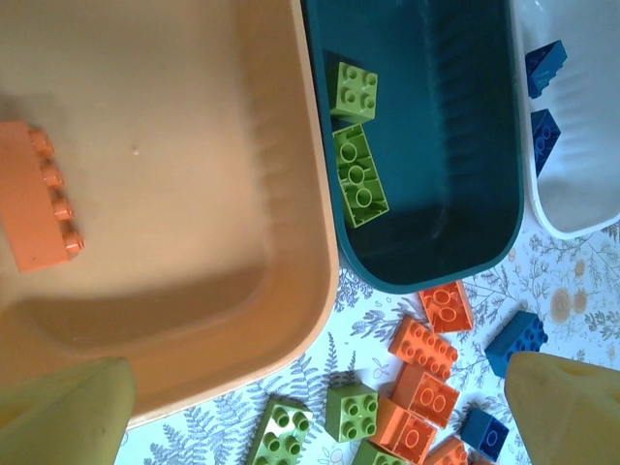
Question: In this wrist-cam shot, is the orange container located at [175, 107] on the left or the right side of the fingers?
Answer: Left

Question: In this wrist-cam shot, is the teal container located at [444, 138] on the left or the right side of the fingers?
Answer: Right

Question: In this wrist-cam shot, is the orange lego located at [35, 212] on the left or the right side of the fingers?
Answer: Left

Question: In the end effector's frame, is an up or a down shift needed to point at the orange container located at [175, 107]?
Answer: Up

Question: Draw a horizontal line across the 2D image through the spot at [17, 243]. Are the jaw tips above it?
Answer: No

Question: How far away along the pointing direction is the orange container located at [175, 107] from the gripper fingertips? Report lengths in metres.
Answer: Approx. 0.157 m

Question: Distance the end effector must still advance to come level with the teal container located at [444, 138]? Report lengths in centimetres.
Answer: Approx. 24.8 cm

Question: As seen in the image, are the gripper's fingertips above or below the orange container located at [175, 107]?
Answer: Below

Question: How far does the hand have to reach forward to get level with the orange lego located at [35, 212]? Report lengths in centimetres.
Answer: Approx. 8.0 cm

